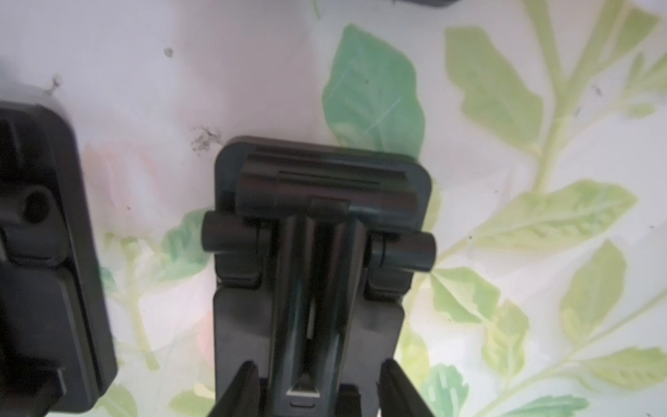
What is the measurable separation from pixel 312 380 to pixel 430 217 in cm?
6.7

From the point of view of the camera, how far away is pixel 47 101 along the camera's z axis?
8.7cm

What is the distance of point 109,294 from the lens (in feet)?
0.38

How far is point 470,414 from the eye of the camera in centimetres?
16.1

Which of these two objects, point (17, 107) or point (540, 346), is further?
point (540, 346)

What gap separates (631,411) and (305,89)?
0.751 feet

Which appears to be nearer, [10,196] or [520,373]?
[10,196]

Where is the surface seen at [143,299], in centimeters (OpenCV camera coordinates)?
(-7.8, 3.5, 11.8)

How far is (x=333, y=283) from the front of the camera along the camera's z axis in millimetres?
86

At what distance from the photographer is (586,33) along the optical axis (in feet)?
0.30

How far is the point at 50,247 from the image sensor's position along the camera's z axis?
0.301 ft

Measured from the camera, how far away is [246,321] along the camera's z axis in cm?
10.5

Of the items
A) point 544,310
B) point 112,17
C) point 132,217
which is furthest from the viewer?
point 544,310

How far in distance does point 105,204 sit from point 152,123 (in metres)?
0.04

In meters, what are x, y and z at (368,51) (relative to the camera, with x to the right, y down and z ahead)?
(0.010, -0.044, 0.089)

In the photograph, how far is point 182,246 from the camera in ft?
0.36

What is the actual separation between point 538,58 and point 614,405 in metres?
0.18

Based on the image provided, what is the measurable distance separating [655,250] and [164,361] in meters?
0.21

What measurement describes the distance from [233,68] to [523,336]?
15.9 centimetres

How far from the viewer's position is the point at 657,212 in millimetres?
120

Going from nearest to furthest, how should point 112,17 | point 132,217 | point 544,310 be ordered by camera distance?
point 112,17 < point 132,217 < point 544,310

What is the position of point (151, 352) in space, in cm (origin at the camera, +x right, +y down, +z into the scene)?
(-8.2, 6.0, 13.0)

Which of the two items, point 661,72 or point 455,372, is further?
point 455,372
